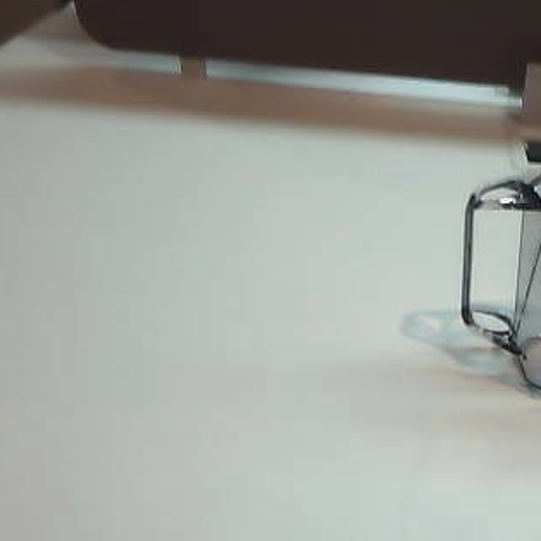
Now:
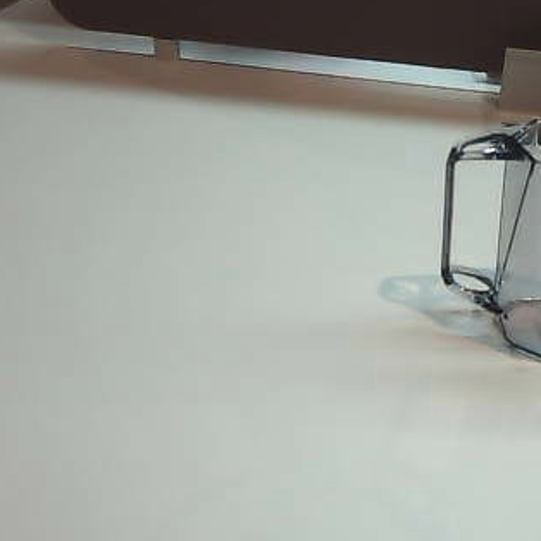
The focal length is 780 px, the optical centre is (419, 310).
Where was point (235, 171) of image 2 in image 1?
[259, 199]
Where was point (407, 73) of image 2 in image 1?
[428, 88]
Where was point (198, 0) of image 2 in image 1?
[223, 21]
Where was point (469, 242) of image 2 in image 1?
[489, 272]
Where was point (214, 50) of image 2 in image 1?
[238, 68]
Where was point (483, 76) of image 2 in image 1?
[505, 90]
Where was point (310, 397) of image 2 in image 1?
[333, 440]
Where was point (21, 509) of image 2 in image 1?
out of view
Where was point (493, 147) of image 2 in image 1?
[511, 195]
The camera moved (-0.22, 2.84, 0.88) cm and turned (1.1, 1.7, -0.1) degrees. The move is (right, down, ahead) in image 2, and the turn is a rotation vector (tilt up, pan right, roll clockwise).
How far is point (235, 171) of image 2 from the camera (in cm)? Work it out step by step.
Same point in image 1: (259, 199)
Lens distortion: small
With the camera's turn undone = (259, 199) rotated by (-1.1, -1.7, 0.1) degrees = (235, 213)
Disparity in y = 213 - 171 = 42 px
Pixels from centre = 213 - 310 = -97 px
Depth = (focal length × move down - pixels from centre × move ahead) / disparity = (780 × 2.84 - (-97) × 0.88) / 42 = (2215.2 - (-85.36)) / 42 = 2300.56 / 42 = 54.8 cm
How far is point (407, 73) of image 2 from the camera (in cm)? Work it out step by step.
Same point in image 1: (428, 88)
Lens distortion: small
With the camera's turn undone = (428, 88) rotated by (-1.1, -1.7, 0.1) degrees = (405, 104)
Disparity in y = 104 - 73 = 31 px
Pixels from centre = 104 - 310 = -206 px
Depth = (focal length × move down - pixels from centre × move ahead) / disparity = (780 × 2.84 - (-206) × 0.88) / 31 = (2215.2 - (-181.28)) / 31 = 2396.48 / 31 = 77.3 cm
